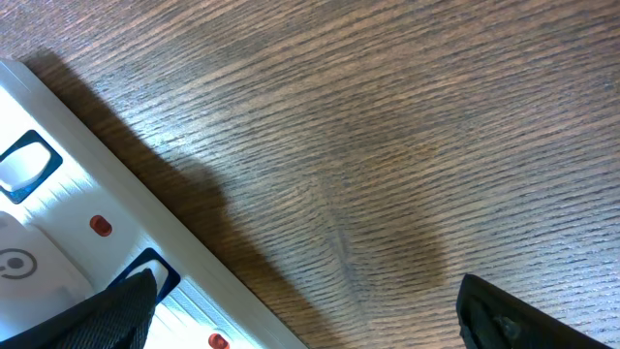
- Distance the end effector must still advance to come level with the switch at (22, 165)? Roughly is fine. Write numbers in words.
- Two centimetres
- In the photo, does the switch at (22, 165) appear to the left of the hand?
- Yes
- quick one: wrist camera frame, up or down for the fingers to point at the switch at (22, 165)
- Up
